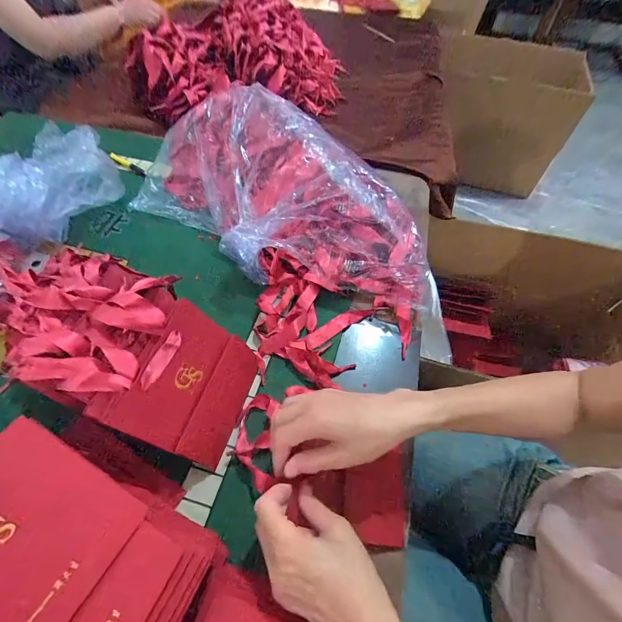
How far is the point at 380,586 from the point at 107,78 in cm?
105.7

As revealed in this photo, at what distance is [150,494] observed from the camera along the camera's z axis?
13.33 inches

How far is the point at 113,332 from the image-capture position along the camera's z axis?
0.340 m

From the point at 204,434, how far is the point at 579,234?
1563 mm

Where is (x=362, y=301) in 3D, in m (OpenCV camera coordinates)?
(0.077, -0.015, 0.503)

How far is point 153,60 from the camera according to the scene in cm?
75.3

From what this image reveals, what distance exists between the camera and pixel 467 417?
32.1cm

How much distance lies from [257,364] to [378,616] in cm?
26.6

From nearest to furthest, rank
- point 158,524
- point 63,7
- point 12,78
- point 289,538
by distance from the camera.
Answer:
point 289,538 → point 158,524 → point 12,78 → point 63,7

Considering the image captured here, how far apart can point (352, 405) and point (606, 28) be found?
2.509m

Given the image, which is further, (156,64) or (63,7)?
(63,7)

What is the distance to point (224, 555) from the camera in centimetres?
32.5

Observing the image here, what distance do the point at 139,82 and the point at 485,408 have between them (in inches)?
37.10

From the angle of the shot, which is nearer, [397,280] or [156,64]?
[397,280]

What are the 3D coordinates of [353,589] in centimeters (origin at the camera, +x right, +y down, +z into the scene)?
(3.2, 20.7, 25.0)

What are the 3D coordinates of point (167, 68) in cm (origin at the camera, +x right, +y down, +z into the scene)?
(-32.7, -55.3, 76.5)

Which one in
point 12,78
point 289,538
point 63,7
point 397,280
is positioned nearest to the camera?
point 289,538

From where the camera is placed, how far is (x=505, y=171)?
1328 millimetres

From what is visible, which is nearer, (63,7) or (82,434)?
(82,434)

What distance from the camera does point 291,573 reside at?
0.252 metres

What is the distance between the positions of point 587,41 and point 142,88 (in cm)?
221.0

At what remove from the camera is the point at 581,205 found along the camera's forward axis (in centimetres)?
132.6

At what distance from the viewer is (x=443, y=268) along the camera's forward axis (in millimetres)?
813
